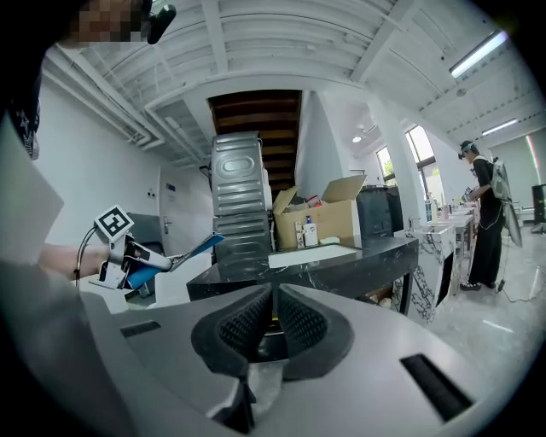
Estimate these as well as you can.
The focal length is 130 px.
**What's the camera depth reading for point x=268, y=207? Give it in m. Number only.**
1.21

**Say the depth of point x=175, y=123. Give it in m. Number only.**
1.34

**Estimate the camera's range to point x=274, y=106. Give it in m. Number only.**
1.57

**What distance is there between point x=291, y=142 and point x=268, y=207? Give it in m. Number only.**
1.63

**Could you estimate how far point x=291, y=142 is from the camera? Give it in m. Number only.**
2.12

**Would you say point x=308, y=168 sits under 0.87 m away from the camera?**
no

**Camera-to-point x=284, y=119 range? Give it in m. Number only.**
1.72

